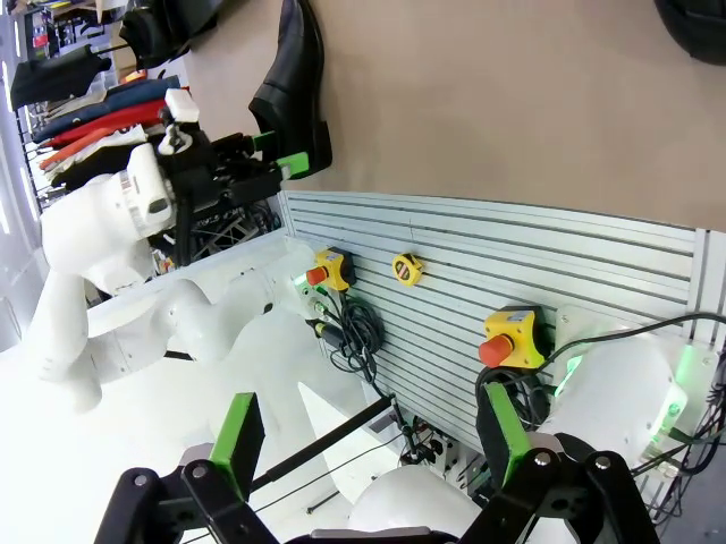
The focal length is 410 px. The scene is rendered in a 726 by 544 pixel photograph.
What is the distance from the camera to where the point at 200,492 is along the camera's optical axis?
0.089 meters

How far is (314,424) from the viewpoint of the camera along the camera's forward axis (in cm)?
143.1

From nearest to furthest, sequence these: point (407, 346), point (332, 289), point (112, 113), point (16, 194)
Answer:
point (407, 346) < point (332, 289) < point (112, 113) < point (16, 194)

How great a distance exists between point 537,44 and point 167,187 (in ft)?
1.302

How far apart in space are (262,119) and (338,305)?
581 mm

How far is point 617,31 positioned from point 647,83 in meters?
0.046

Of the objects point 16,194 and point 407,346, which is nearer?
point 407,346

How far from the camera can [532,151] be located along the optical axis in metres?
0.342

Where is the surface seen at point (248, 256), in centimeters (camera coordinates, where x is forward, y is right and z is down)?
(207.1, -59.1, -12.5)

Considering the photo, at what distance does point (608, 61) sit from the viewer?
246 millimetres

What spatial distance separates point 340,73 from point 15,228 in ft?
16.793

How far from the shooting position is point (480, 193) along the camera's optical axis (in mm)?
411

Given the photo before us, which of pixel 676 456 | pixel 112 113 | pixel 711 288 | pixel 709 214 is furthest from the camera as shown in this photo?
pixel 112 113

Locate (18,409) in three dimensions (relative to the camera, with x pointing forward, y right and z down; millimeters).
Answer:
(1120, -1323, 495)

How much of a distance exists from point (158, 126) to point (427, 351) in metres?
1.571

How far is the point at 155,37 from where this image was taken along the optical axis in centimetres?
65.1

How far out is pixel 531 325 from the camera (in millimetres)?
545

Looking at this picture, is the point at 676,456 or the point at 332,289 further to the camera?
the point at 332,289

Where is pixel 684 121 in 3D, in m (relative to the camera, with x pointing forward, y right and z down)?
(0.218, 0.234, -0.116)

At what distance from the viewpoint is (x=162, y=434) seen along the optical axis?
1413mm

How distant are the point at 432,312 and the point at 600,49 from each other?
595 millimetres

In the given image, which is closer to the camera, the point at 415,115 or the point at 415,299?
the point at 415,115

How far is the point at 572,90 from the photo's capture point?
28.3 cm
